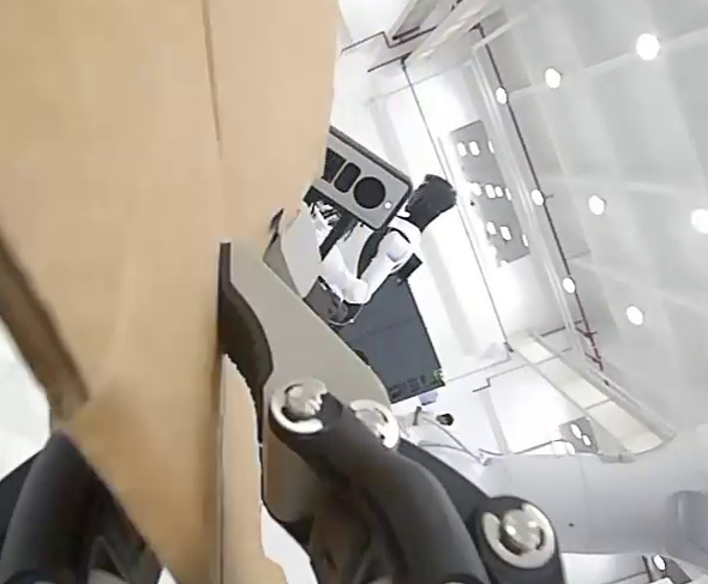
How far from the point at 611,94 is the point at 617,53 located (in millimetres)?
441

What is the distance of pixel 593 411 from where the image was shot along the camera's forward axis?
786.5 centimetres

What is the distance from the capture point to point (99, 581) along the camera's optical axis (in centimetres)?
6.5

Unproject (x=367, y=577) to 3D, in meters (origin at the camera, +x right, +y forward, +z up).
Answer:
(0.002, 0.079, -0.038)

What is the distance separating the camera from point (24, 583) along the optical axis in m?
0.059

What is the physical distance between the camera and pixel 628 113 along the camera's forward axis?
239.55 inches

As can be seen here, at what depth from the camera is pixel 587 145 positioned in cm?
685.6

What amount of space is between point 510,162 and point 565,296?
1.916 m

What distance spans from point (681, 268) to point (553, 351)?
2235mm

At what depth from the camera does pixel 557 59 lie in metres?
6.726

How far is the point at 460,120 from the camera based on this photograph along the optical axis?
26.858 ft

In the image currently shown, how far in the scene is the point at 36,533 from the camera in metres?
0.065

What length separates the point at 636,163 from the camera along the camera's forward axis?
20.639ft

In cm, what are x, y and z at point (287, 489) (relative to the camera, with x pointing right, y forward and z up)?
(-1.0, 9.0, -3.0)

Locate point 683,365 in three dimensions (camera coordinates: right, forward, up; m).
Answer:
(3.526, 6.864, -0.776)
